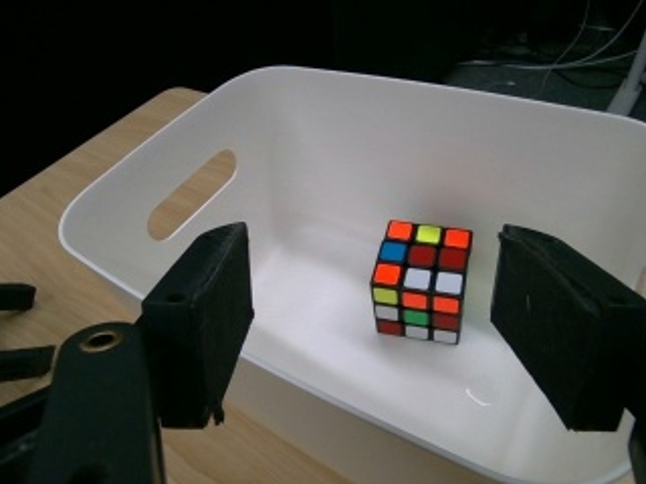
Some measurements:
Compute the depth of the surface at [29, 287] in camera coordinates. (in centimetres) -> 38.1 cm.
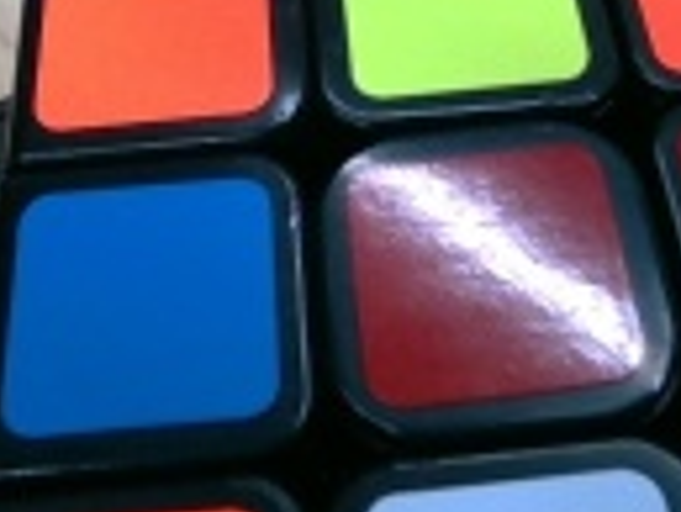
Compute the depth of the surface at [229, 39] in camera coordinates. (in centimetres) -> 8.5 cm.
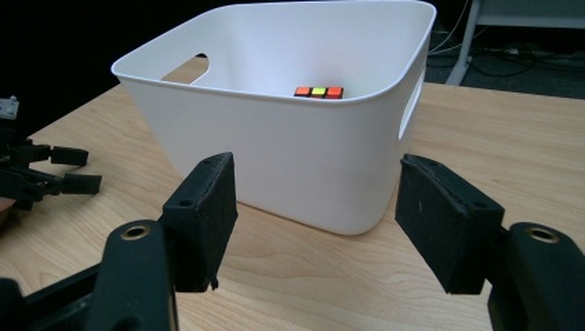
Compute the depth of the surface at [57, 162] in camera coordinates. (in centimetres) -> 39.8 cm.
